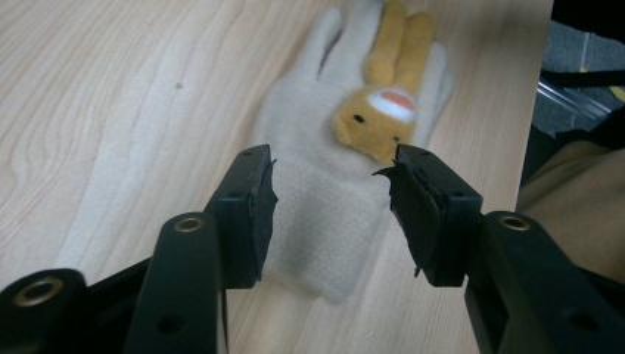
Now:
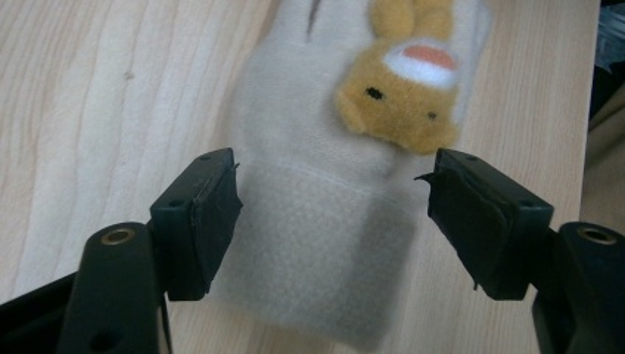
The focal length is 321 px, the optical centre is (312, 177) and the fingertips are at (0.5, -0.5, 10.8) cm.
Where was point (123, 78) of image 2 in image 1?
[174, 87]
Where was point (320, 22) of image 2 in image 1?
[328, 68]
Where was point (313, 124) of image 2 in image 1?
[315, 135]
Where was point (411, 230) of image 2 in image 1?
[376, 219]
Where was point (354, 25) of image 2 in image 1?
[351, 73]
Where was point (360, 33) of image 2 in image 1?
[355, 79]
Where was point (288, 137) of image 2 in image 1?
[296, 142]
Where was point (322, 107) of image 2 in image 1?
[323, 125]
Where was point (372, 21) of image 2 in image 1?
[364, 72]
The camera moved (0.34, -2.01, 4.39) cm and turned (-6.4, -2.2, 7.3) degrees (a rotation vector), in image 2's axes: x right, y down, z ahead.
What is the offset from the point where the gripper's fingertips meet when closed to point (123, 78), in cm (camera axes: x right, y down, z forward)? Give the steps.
Match in image 1: (174, 87)
Lens distortion: small
Without the rotation = (174, 87) rotated by (6.4, 2.2, -7.3) degrees = (171, 67)
Parallax in x = 171 - 123 = 48 px
Pixels from centre = 171 - 312 = -141 px
Depth = (focal length · move right - pixels from centre · move ahead) / parallax = (321 · 0.34 - (-141) · 4.39) / 48 = (109.14 - (-618.99)) / 48 = 728.13 / 48 = 15.2 cm
Right of the camera ≈ -9.1 cm
Down from the camera ≈ -4.7 cm
Offset = (right, down, depth) - fingertips = (-9.1, -4.7, 15.2) - (0.5, -0.5, 10.8) = (-9.6, -4.2, 4.4) cm
Is that point where the fingertips would close? no
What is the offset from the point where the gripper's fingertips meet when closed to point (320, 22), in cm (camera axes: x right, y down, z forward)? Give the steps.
Match in image 1: (328, 68)
Lens distortion: small
Without the rotation = (328, 68) rotated by (6.4, 2.2, -7.3) degrees = (324, 24)
Parallax in x = 324 - 320 = 4 px, too small to triangulate
Estimated depth ≈ 12.8 cm
Right of the camera = (x - centre x) · depth / focal length = (320 - 312) · 12.8 / 321 = 0.3 cm
Down from the camera = (y - centre y) · depth / focal length = (22 - 177) · 12.8 / 321 = -6.2 cm
Offset = (right, down, depth) - fingertips = (0.3, -6.2, 12.8) - (0.5, -0.5, 10.8) = (-0.2, -5.7, 2.0) cm
Is that point where the fingertips would close? no
